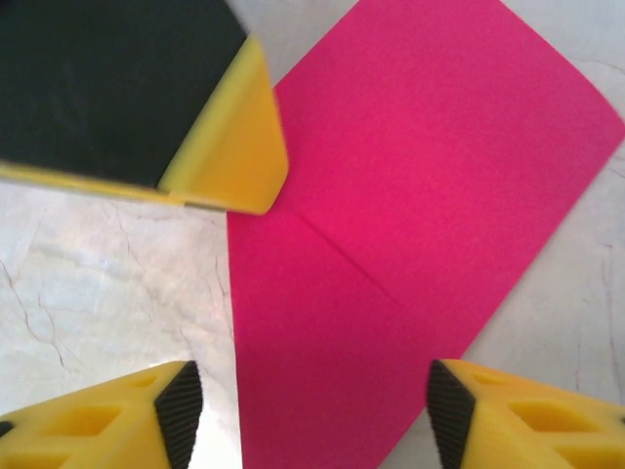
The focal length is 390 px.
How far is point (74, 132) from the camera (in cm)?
6.0
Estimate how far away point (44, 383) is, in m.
0.16
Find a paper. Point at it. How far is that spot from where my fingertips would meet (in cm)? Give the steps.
Where the fingertips would meet: at (314, 380), depth ≈ 9.3 cm
Paper: at (410, 195), depth ≈ 13.4 cm
Ahead = object depth - fingertip depth = 13.4 - 9.3 = 4.1 cm
Right of the fingertips ≈ 3.4 cm
Down from the fingertips ≈ -4.9 cm
Straight-line distance = √(ahead² + right² + down²) = √(4.1² + 3.4² + (-4.9)²) = 7.2 cm
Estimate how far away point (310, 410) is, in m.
0.12
